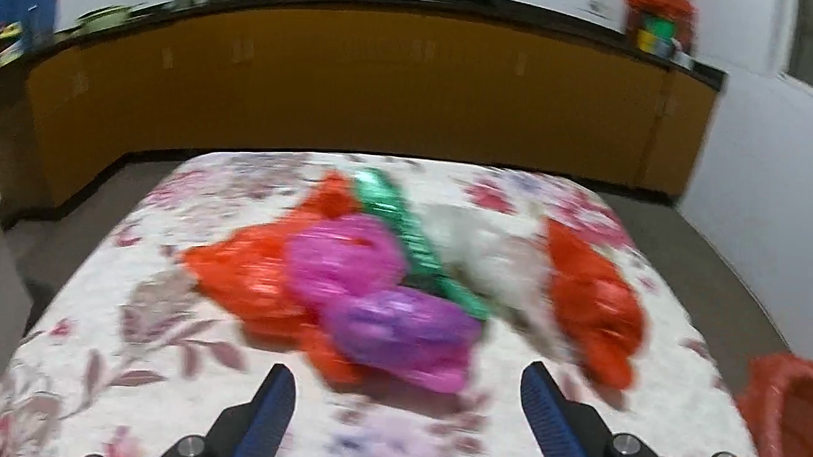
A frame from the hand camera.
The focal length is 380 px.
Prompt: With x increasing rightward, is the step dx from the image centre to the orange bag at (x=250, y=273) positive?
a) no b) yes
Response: a) no

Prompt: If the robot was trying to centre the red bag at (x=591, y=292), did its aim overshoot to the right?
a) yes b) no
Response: b) no

